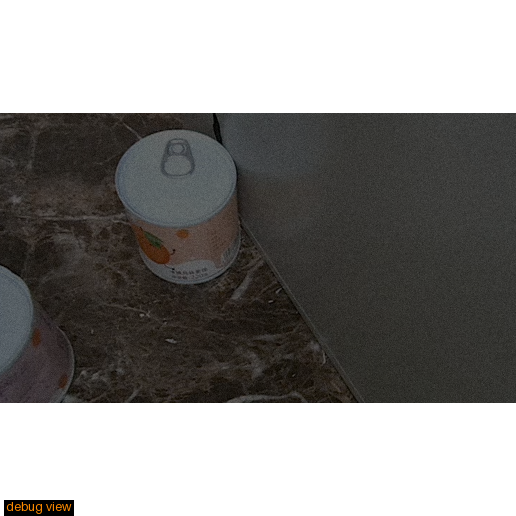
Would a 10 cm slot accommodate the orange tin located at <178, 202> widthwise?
Yes

